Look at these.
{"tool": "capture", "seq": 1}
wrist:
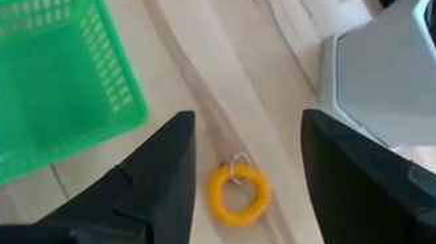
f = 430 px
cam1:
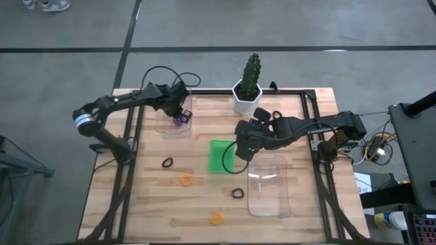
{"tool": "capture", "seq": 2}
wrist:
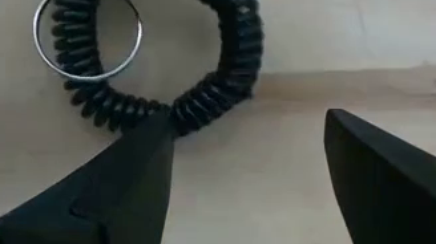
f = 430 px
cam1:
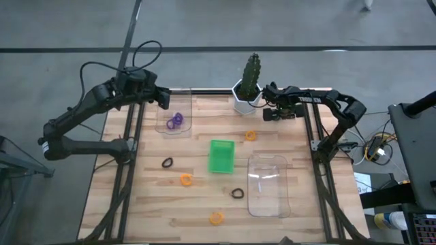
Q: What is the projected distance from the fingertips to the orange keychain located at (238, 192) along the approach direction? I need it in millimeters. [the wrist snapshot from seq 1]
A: 196
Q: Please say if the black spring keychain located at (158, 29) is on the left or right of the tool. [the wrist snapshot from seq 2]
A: left
